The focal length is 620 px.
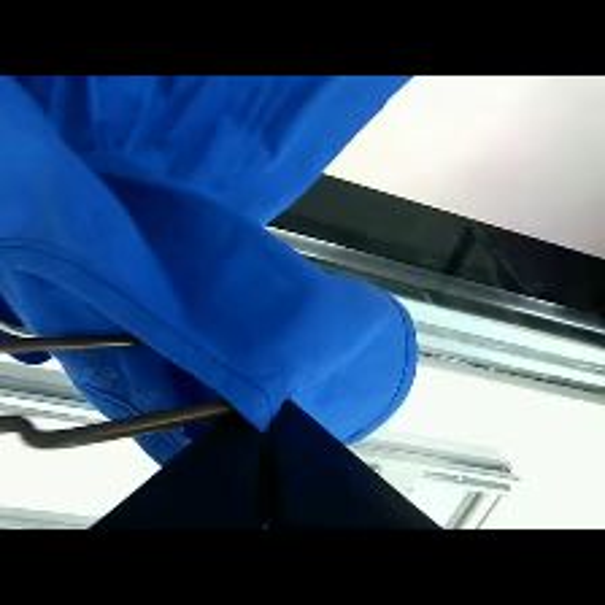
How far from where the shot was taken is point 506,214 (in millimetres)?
394

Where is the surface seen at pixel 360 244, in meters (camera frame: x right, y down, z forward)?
(0.063, -0.059, 0.401)

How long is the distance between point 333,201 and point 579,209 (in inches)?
6.38

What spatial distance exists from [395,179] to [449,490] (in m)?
0.289

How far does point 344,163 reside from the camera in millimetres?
364

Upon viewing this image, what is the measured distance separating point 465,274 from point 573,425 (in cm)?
18.5

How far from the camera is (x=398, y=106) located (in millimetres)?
349

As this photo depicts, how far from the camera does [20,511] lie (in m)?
0.487

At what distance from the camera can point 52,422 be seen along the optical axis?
1.433 ft

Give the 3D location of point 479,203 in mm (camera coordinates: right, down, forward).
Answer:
(135, -82, 388)

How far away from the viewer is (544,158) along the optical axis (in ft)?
1.235

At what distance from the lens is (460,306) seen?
17.02 inches

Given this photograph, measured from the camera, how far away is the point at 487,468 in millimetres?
525

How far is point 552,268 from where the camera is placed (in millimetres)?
428

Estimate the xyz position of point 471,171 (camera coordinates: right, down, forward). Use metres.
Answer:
(0.126, -0.099, 0.375)

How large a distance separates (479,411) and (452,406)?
0.082 feet

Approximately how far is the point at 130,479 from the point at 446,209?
0.306m

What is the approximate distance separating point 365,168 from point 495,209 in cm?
9.1
